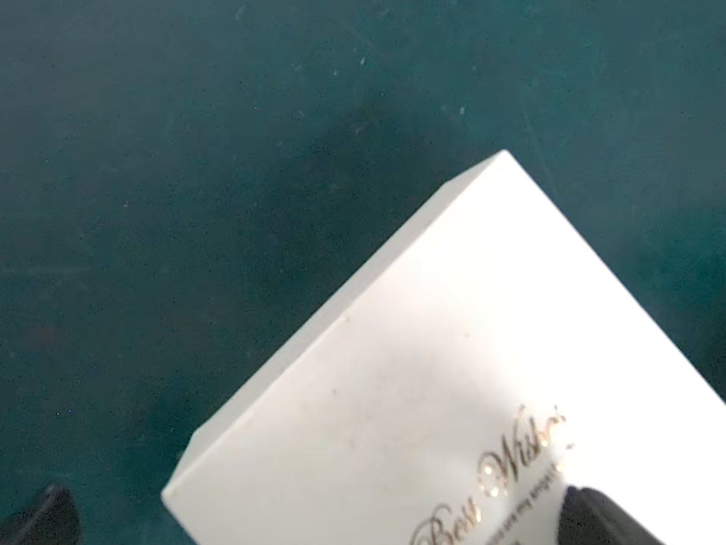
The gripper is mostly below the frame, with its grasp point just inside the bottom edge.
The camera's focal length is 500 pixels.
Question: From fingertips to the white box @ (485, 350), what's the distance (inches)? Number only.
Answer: 1.7

